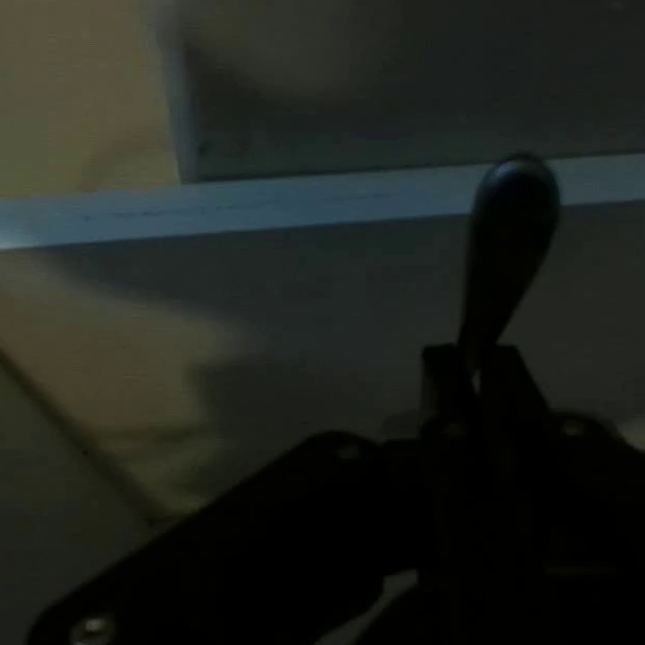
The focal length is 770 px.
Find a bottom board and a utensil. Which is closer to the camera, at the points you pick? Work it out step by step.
Bottom board: at (291, 202), depth ~ 17.4 cm
Utensil: at (512, 229), depth ~ 11.2 cm
Depths: 11.2 < 17.4
Answer: utensil
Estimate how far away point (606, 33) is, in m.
0.148
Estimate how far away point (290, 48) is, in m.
0.139
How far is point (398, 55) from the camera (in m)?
0.145
